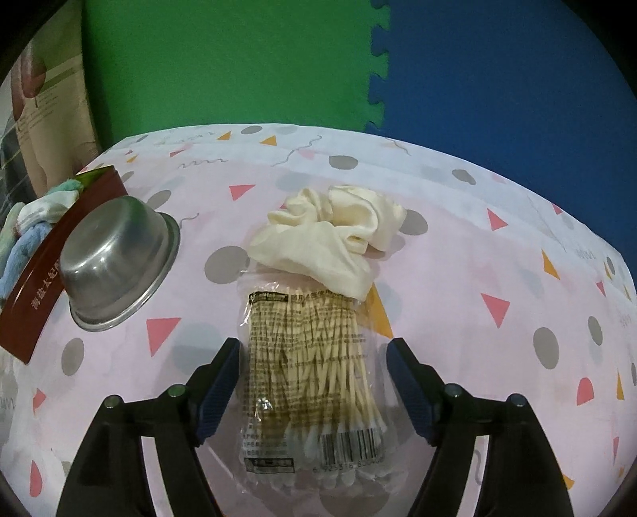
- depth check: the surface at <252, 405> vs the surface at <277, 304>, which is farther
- the surface at <277, 304>
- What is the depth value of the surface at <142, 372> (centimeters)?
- 10.7 cm
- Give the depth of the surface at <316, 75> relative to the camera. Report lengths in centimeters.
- 25.1 cm
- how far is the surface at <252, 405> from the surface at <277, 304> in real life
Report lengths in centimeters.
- 5.3 cm
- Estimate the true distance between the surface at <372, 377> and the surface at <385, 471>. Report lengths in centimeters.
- 4.8 cm
